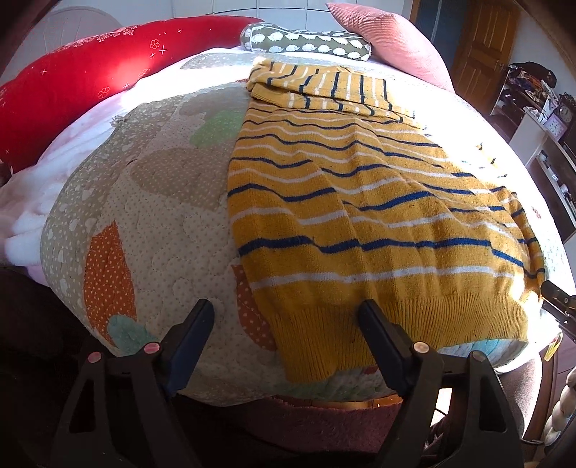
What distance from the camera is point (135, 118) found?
0.246 metres

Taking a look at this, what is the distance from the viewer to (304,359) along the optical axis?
0.104 metres

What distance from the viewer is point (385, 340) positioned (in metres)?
0.078

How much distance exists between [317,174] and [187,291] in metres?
0.118

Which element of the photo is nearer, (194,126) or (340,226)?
(340,226)

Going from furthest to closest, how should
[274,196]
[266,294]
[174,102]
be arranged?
[174,102]
[274,196]
[266,294]

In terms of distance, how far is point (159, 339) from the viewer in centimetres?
11.2

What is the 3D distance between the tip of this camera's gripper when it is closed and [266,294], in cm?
2.2

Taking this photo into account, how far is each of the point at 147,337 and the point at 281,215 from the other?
0.116m

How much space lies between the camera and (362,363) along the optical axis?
0.108 metres

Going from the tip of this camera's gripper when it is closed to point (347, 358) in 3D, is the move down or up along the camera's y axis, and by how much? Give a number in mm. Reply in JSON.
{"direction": "down", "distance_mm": 29}

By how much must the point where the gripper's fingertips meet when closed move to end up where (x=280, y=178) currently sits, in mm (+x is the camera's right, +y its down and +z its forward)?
(-4, -81, 26)

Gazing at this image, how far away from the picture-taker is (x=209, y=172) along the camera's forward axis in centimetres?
16.8

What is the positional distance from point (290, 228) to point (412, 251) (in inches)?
3.04

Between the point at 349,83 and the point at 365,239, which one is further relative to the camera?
the point at 349,83

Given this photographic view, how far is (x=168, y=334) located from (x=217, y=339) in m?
0.041

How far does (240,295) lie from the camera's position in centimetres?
12.0

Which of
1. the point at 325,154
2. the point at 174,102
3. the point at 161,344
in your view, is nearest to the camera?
the point at 161,344

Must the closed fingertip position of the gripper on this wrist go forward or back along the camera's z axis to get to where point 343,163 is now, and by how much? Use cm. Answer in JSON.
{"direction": "forward", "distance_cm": 5.0}

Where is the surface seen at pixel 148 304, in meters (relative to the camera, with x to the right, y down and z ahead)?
(-0.087, 0.039, 0.117)

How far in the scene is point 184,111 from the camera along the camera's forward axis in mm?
250

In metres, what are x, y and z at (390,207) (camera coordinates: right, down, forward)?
(0.076, -0.025, 0.148)

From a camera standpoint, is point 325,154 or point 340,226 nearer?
point 340,226

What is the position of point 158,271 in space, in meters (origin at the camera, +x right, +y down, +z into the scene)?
(-0.082, 0.019, 0.125)

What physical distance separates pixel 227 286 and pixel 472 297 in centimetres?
15.9

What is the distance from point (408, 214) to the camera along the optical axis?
5.55 inches

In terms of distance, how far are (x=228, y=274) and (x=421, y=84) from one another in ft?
2.347
